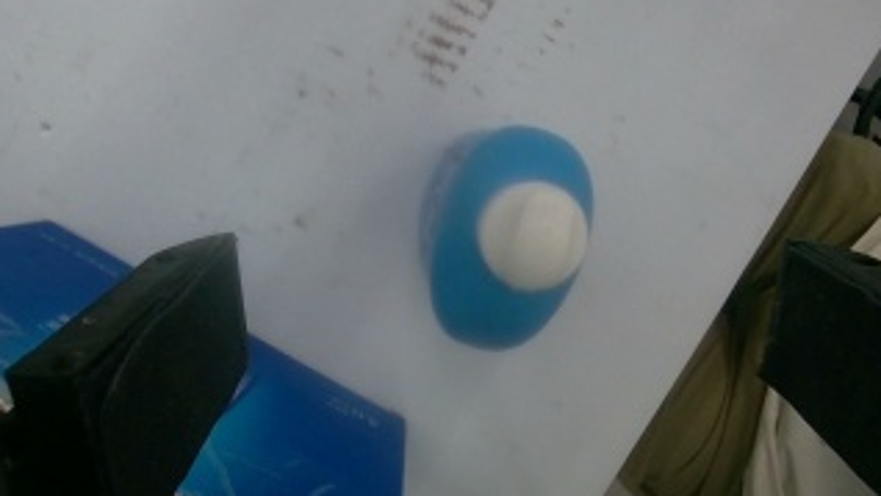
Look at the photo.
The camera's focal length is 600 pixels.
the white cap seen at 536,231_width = 0.031 metres
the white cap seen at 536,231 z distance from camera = 0.174 metres
